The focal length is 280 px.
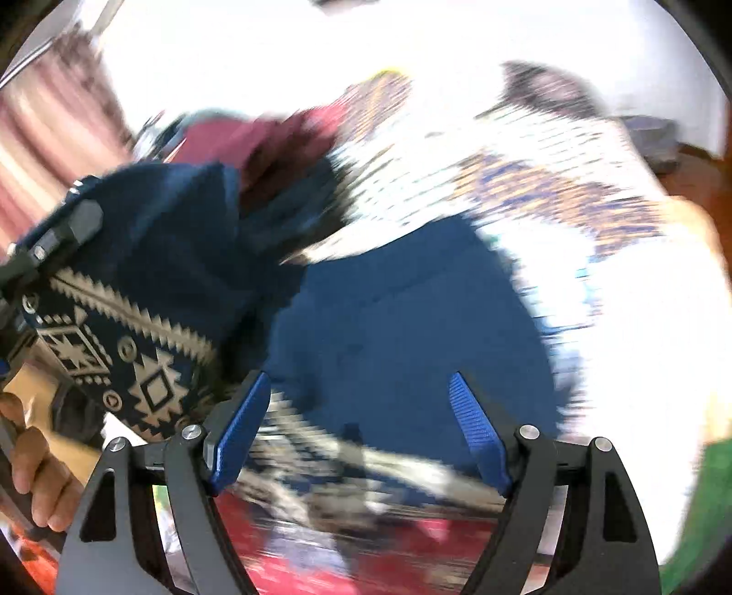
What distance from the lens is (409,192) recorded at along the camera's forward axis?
31.4 cm

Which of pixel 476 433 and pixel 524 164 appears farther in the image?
pixel 524 164

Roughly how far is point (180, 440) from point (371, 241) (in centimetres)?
28.2

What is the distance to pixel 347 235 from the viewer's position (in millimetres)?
334

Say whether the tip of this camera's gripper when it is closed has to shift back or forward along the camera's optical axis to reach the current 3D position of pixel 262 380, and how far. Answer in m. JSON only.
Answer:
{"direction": "back", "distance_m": 0.025}

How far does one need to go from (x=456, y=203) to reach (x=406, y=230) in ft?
0.216

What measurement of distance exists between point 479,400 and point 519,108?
0.519m

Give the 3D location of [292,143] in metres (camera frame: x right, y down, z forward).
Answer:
(-0.074, -0.181, 0.278)

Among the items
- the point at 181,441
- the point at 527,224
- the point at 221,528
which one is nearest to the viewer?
the point at 221,528

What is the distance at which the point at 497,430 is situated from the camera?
0.234 ft

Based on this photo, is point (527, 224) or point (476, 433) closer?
point (476, 433)

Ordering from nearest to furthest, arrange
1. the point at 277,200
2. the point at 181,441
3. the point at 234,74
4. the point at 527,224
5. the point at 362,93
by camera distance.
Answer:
the point at 181,441, the point at 527,224, the point at 277,200, the point at 362,93, the point at 234,74

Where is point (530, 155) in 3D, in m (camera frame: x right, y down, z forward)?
(0.227, -0.194, 0.284)

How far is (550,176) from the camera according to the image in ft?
0.862

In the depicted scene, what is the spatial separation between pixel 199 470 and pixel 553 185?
0.390 meters

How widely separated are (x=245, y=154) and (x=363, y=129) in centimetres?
31.5

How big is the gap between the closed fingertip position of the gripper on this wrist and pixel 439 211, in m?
0.230

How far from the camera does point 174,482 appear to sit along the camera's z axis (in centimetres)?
5.0

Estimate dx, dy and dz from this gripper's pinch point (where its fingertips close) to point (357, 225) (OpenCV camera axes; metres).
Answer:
(-0.002, -0.131, 0.208)

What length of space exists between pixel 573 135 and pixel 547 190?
0.622 feet

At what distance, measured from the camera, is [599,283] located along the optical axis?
18.4 centimetres

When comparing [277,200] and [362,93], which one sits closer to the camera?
[277,200]

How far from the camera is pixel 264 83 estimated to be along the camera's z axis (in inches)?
45.42

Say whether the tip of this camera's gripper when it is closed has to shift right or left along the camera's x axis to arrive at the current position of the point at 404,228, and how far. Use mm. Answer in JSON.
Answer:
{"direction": "right", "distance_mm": 50}

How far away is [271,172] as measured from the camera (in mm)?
292

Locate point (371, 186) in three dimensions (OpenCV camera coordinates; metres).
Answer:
(0.018, -0.152, 0.347)

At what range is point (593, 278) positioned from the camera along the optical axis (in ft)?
0.630
